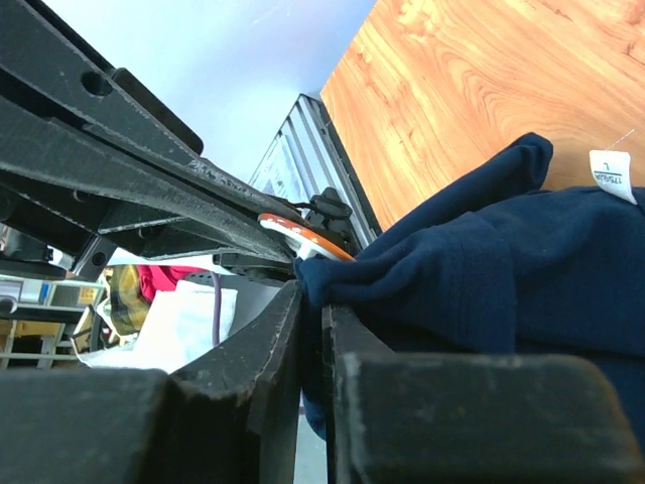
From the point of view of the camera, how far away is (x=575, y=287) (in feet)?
0.469

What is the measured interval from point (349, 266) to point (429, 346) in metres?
0.032

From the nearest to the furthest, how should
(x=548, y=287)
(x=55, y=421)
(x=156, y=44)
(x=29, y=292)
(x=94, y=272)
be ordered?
1. (x=55, y=421)
2. (x=548, y=287)
3. (x=94, y=272)
4. (x=156, y=44)
5. (x=29, y=292)

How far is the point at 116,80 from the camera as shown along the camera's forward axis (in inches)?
6.47

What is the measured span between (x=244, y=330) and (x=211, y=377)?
3.0 centimetres

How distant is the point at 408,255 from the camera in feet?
0.406

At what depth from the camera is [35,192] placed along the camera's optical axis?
0.147 metres

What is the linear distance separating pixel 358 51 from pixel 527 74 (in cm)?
27.9

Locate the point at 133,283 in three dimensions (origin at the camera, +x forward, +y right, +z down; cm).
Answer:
(77.4, -33.5, 7.4)

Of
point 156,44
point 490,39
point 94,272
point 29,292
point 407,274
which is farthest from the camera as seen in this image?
point 29,292

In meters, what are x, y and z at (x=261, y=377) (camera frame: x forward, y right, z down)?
(0.071, -0.010, 0.022)

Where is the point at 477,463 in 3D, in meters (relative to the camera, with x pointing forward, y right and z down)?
(0.029, 0.011, 0.015)

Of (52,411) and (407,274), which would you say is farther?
(407,274)

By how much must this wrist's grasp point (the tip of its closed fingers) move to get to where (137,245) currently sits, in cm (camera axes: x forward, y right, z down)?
(3.0, -7.3, -1.6)

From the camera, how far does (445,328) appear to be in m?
0.120

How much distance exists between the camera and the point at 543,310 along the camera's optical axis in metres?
0.138

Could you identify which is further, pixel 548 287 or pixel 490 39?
pixel 490 39

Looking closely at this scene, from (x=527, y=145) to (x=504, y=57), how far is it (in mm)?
133

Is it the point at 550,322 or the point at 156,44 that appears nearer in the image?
the point at 550,322

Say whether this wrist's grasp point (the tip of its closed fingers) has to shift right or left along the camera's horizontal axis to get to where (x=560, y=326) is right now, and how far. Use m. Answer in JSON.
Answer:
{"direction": "right", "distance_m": 0.080}

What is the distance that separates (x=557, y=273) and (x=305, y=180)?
1.662 feet

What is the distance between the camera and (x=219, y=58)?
615mm

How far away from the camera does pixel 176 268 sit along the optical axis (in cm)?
67.9

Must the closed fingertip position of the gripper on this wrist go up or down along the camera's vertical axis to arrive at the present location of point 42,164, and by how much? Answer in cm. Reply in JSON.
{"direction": "up", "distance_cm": 4.0}

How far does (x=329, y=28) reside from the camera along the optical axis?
0.622 metres

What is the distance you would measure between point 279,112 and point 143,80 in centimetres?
20.7

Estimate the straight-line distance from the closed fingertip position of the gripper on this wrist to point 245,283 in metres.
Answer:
0.581
